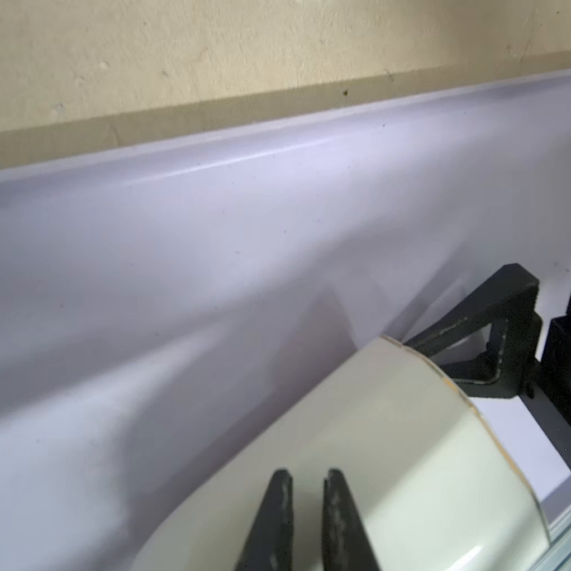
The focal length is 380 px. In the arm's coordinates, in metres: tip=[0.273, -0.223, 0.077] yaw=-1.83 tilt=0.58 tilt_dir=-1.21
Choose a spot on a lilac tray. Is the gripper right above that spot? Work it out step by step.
Lilac tray: pixel (67, 324)
Where the gripper would land: (245, 399)
Gap right in the image: about -0.055 m
Gap up in the image: about 0.035 m
Image right, in the arm's axes = (cos(yaw), sin(yaw)) = (cos(-1.83), sin(-1.83)) = (-0.256, -0.967)
Image up, in the arm's axes = (-sin(yaw), cos(yaw)) = (0.967, -0.256)
Move = gap right * image right + gap up * image up = -0.055 * (-0.256, -0.967) + 0.035 * (0.967, -0.256) = (0.048, 0.044) m
Target = tip + move = (0.273, -0.223) + (0.048, 0.044) = (0.321, -0.179) m
Length of the move = sqrt(0.048^2 + 0.044^2) = 0.065 m
Lined up (within 0.02 m)? 0.065 >= 0.02, so no
